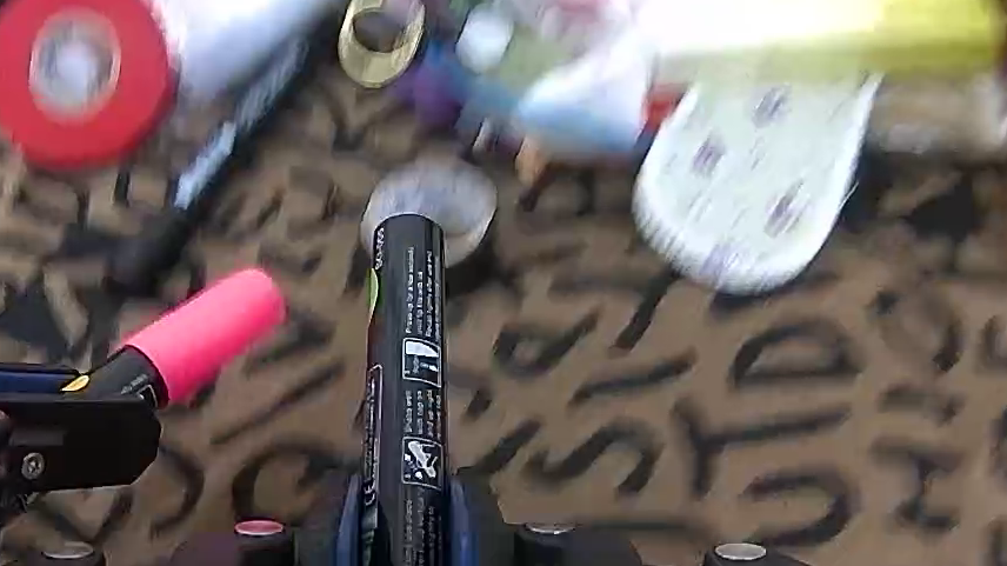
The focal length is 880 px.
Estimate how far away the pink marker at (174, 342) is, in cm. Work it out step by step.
Actual size ≈ 1.8 cm
Opposite edges: (159, 319), (202, 385)
Size in the image = √((202 − 159)² + (385 − 319)²) = 79 px
Depth = focal length × actual size / size in the image = 880 × 1.8 / 79 = 20.1 cm
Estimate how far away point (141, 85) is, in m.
0.31
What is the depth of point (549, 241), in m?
0.26
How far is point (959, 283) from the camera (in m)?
0.23
